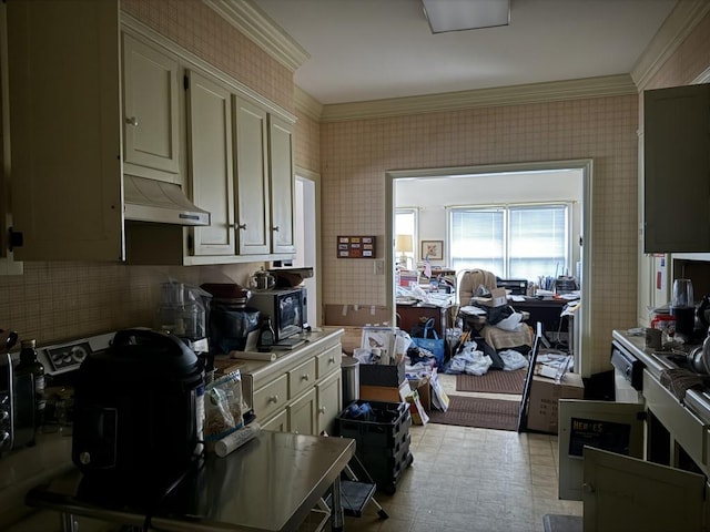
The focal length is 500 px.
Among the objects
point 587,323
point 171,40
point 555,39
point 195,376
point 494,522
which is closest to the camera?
point 195,376

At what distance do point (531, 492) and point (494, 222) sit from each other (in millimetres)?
5976

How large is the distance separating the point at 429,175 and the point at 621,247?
5.32 ft

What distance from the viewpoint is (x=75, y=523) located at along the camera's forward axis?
134 centimetres

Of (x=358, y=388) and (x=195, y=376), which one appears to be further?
(x=358, y=388)

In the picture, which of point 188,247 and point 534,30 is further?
point 534,30

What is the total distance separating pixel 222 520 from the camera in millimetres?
1040

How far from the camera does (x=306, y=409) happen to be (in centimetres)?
277

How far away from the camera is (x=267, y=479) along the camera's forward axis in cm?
122

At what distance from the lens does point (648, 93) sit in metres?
2.41

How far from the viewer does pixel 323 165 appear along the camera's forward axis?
4527 mm

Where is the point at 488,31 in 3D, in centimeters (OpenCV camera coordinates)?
(80, -140, 296)

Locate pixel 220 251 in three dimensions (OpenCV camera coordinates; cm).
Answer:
(-66, -7, 243)

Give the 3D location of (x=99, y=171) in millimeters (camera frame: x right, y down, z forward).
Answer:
(-715, -265, 1384)

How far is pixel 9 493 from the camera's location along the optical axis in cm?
114

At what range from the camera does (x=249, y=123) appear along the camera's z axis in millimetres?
2707

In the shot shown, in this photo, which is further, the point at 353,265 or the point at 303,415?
the point at 353,265

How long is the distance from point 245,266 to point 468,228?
595cm

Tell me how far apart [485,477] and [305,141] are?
294 centimetres

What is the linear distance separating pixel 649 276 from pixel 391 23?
2466mm

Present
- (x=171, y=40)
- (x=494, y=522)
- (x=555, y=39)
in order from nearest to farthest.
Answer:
(x=171, y=40), (x=494, y=522), (x=555, y=39)

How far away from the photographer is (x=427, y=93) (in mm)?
4137

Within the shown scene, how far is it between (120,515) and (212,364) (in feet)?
3.32
